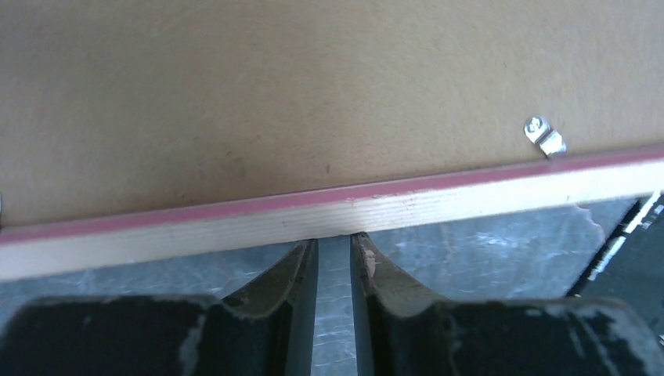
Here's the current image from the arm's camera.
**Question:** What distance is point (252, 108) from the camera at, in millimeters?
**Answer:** 124 mm.

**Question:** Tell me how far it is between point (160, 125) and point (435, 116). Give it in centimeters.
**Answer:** 10.4 cm.

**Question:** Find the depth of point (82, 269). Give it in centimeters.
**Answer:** 14.5 cm.

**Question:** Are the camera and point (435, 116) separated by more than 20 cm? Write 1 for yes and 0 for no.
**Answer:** 0

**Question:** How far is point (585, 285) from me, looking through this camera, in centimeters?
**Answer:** 19.0 cm.

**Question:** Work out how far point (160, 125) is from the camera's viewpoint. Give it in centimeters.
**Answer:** 12.3 cm.

